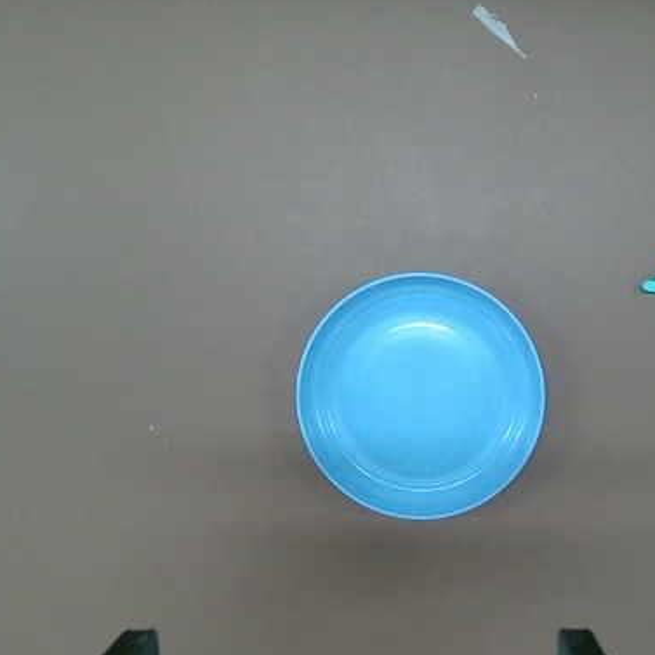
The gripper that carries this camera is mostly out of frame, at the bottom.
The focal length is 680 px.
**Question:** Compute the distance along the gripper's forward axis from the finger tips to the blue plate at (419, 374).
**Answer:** 391 millimetres

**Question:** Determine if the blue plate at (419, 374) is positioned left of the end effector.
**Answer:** No

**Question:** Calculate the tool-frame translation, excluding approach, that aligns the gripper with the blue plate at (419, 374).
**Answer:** Right by 23 millimetres, up by 41 millimetres

